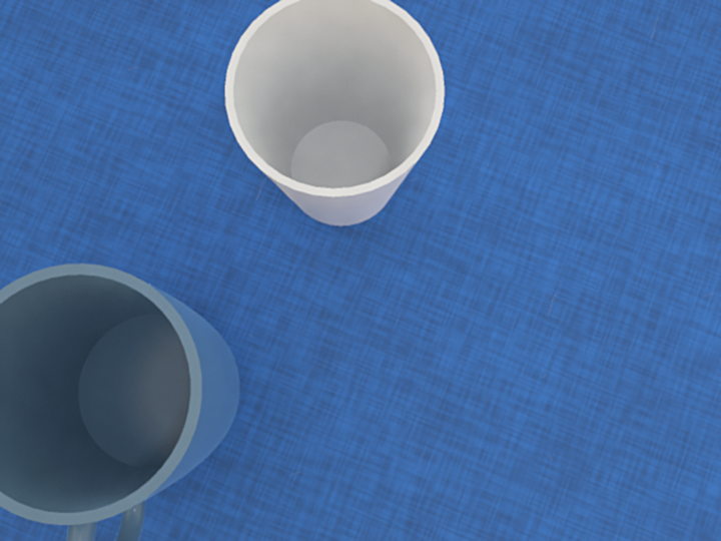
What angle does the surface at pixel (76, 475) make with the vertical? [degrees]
2
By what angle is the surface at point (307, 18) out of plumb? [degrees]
6
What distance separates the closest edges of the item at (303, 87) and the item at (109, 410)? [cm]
5.8
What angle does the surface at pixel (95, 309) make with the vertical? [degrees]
2
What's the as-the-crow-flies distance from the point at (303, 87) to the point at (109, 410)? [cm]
18.3
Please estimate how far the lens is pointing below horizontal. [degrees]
82
